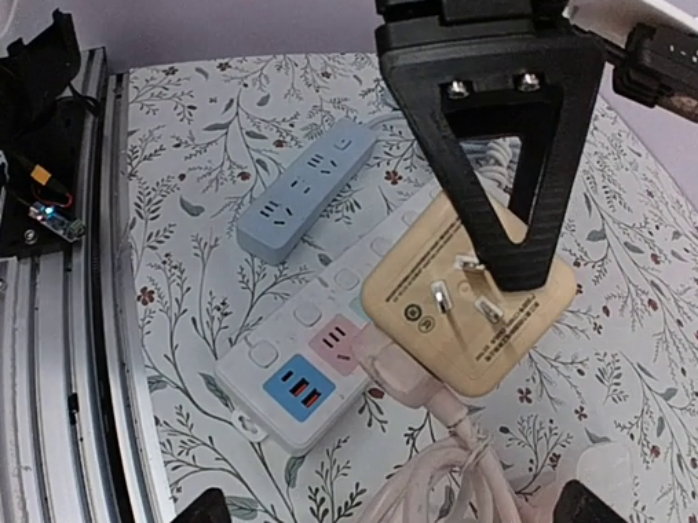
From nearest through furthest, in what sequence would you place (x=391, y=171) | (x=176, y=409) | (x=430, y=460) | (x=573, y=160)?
(x=573, y=160) < (x=430, y=460) < (x=176, y=409) < (x=391, y=171)

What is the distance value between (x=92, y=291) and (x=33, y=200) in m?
0.101

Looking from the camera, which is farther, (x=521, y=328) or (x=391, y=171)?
(x=391, y=171)

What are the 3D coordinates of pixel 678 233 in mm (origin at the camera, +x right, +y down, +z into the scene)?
(427, -39, 506)

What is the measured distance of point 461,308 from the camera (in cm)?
14.4

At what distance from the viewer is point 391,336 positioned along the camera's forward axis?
0.493 ft

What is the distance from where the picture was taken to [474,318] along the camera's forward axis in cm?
14.3

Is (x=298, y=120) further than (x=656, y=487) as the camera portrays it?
Yes

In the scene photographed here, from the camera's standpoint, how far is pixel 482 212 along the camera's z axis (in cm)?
13.4

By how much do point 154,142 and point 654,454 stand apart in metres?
0.542

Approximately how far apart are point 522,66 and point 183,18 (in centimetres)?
52.8

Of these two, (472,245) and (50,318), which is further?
(50,318)

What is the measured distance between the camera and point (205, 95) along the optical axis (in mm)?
475

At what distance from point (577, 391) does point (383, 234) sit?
20.8cm

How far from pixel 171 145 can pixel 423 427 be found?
1.106ft

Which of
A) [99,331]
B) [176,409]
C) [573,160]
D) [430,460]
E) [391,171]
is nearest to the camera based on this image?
[573,160]

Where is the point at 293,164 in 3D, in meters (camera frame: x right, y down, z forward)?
(-0.048, -0.083, 0.396)

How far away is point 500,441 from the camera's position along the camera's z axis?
31.3 cm

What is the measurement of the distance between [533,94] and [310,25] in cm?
52.6

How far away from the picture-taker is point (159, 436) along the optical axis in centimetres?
27.3

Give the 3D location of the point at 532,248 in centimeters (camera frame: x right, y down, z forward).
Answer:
(5.5, -0.4, 13.3)

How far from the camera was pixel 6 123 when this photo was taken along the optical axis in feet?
0.901

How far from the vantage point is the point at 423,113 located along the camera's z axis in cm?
12.6
